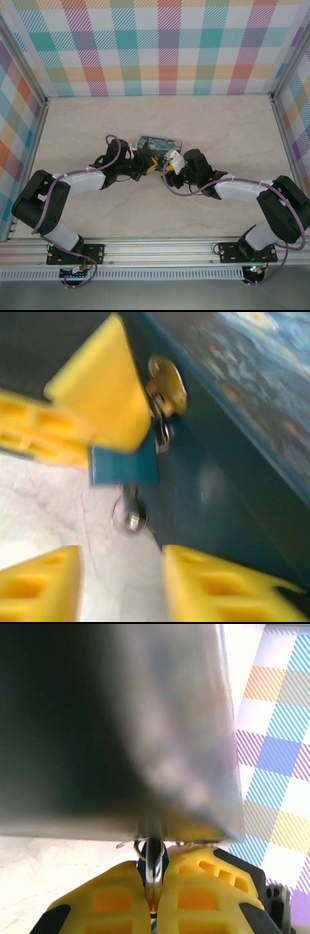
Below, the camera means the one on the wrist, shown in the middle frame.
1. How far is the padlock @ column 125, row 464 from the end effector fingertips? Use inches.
approx 1.3 inches
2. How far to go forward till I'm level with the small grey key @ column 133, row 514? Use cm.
0.5 centimeters more.
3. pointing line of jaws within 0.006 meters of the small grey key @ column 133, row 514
No.
